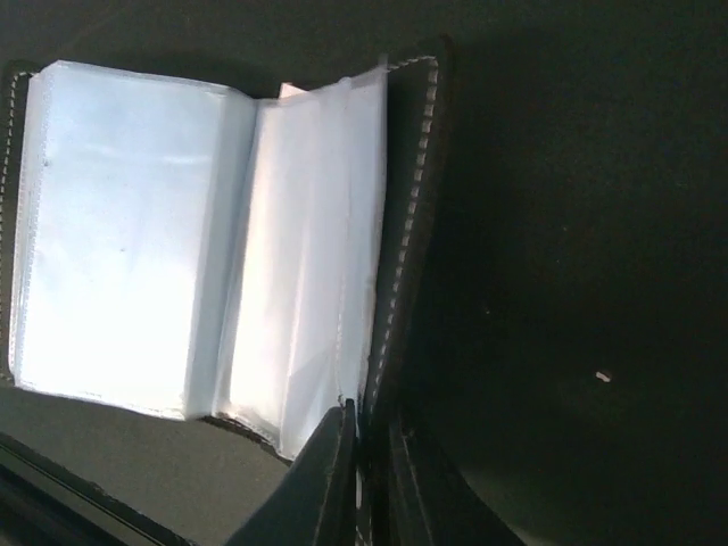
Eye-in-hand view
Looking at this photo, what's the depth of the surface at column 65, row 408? 17.7 cm
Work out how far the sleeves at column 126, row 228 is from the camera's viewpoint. 12.0 cm
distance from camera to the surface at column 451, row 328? 11.4 cm
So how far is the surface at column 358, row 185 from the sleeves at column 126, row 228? 6.8 cm
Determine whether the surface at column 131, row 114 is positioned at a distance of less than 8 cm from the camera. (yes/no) no
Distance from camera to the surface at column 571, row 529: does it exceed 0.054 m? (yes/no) yes
